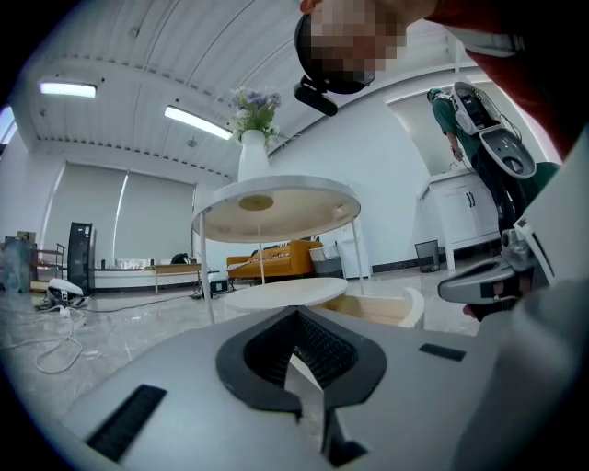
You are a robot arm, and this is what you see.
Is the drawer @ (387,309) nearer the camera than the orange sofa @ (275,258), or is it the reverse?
drawer
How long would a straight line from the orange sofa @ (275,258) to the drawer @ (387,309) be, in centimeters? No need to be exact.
157
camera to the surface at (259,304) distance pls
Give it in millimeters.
316
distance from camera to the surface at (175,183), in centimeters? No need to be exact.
272
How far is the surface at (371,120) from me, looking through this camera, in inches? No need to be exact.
63
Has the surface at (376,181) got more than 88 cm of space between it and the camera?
yes
